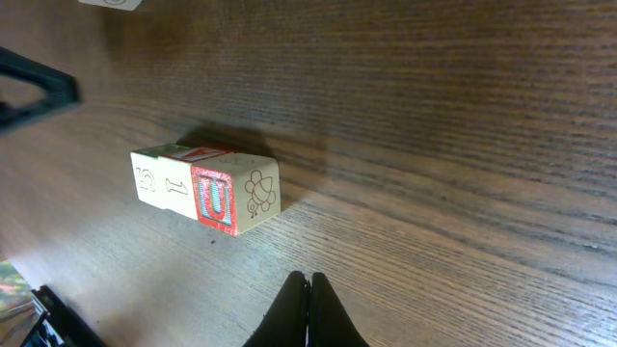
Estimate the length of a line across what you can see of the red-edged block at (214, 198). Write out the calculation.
Physical size ≈ 2.9 cm
Edges: (210, 169), (219, 229)
Size in the image = √((219 − 210)² + (229 − 169)²) = 61 px
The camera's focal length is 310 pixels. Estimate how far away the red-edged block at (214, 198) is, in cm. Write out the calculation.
Distance = focal length × physical size / size in the image = 310 × 2.9 / 61 = 14.7 cm
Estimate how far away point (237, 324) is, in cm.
21.8
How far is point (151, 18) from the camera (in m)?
0.193
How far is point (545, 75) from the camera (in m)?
0.091
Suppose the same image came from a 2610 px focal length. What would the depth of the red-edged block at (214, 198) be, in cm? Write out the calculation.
Distance = focal length × physical size / size in the image = 2610 × 2.9 / 61 = 124.1 cm
